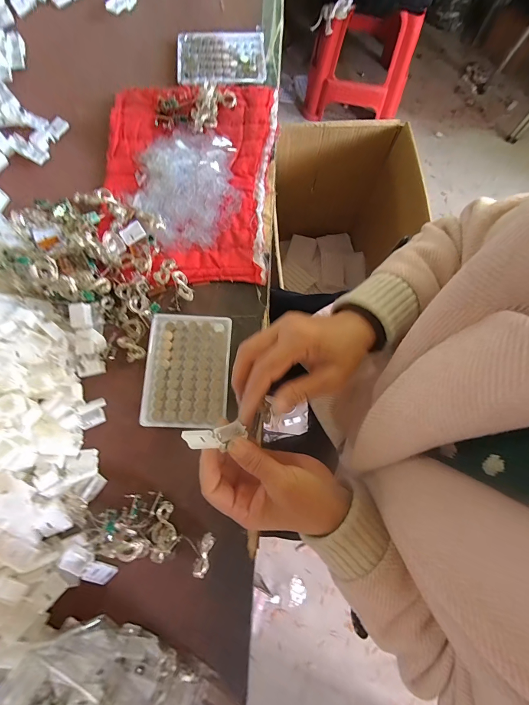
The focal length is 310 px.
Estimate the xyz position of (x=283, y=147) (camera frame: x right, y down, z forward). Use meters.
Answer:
(0.048, -0.511, 0.765)

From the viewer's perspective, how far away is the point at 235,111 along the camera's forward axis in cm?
43.8

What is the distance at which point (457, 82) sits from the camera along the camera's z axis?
1.37 metres

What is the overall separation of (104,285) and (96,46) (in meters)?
0.42

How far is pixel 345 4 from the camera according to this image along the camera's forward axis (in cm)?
91.7

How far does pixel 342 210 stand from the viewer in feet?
3.07

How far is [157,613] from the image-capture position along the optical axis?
31.5 centimetres

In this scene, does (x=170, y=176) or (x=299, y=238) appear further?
(x=299, y=238)

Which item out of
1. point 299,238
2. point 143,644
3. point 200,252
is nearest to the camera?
point 143,644

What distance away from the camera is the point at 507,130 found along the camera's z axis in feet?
4.33

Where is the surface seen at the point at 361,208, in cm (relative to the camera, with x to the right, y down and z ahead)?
(29.0, -43.0, 91.8)

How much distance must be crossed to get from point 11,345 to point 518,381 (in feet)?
1.38

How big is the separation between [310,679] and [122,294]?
1.19 meters

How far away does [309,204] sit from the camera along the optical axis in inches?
36.82

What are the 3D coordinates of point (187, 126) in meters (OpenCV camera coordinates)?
(-0.107, -0.313, 0.425)

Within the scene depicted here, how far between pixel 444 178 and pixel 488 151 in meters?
0.26

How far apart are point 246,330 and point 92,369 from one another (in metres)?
0.18

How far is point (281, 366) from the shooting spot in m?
0.25

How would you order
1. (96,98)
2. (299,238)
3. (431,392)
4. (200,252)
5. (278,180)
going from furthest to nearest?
(299,238) → (278,180) → (96,98) → (200,252) → (431,392)

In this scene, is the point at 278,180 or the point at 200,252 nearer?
the point at 200,252

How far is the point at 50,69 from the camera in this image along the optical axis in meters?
0.46

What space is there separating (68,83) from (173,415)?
0.53 meters

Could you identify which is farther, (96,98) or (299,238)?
(299,238)
